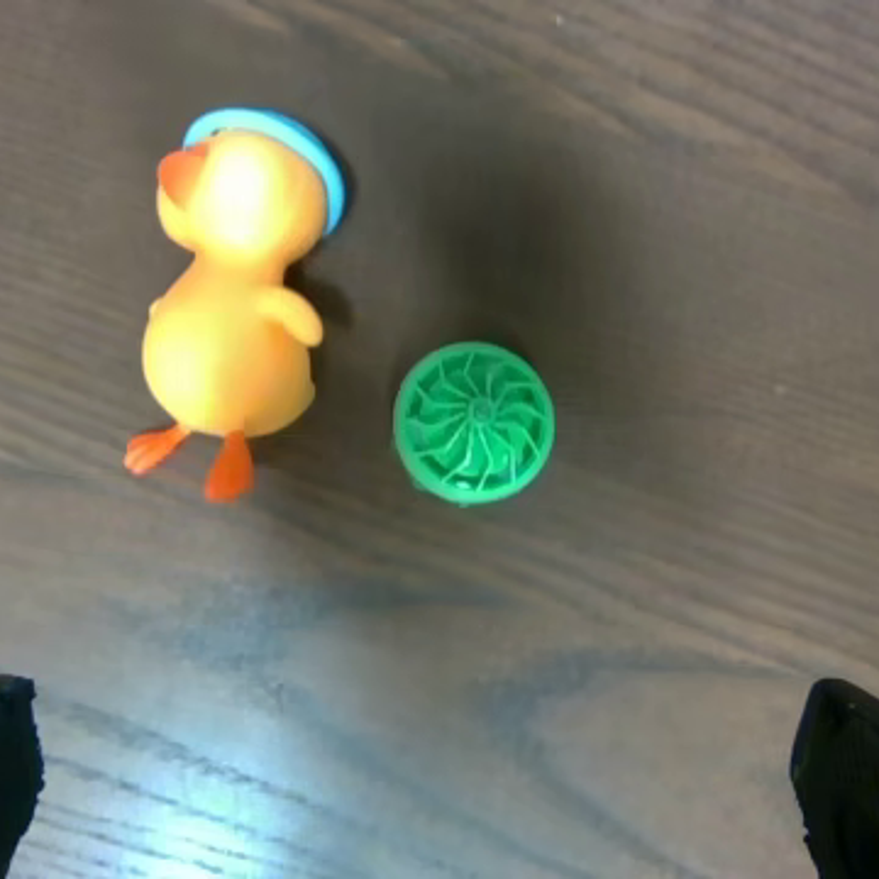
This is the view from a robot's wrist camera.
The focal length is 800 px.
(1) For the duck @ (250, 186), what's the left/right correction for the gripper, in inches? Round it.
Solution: It comes to 2 inches left.
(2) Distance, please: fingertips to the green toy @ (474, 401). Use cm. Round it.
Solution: I estimate 16 centimetres.
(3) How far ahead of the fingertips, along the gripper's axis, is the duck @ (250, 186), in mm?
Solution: 175 millimetres.
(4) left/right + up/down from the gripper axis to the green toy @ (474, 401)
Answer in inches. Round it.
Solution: Move 1 inch right and 1 inch down.
